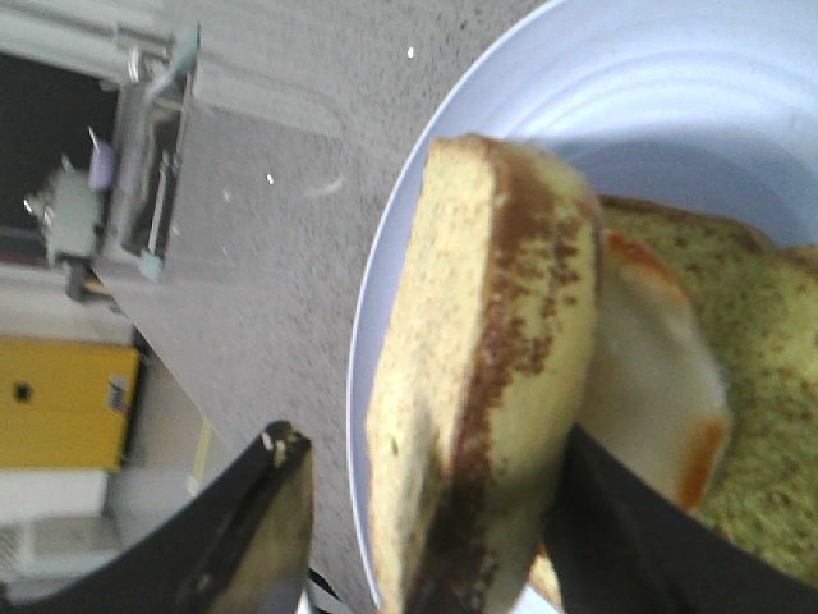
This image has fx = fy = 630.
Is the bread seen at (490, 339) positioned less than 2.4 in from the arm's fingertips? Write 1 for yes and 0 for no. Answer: 1
